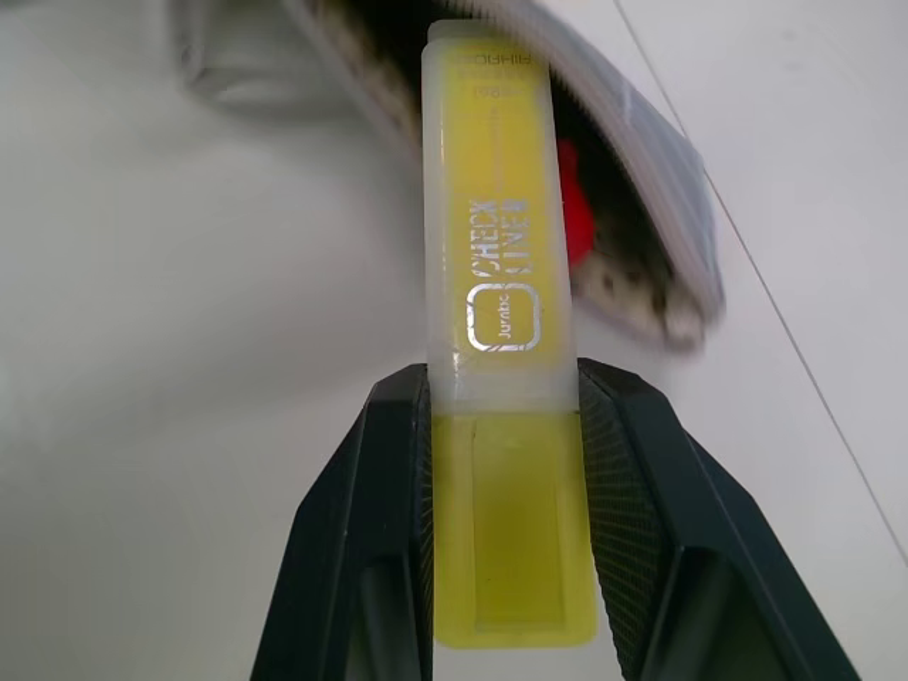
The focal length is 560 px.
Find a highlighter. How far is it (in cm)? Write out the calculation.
Location: (500, 256)
Edge pixels: (502, 34), (516, 647)
Apparent size = sqrt((516 - 502)^2 + (647 - 34)^2) = 613 px
Physical size: about 10.9 cm
Distance from the camera = focal length * physical size / apparent size = 560 * 10.9 / 613 = 10.0 cm
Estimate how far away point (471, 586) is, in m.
0.083
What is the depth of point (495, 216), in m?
0.098
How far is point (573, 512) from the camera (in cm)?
8.5
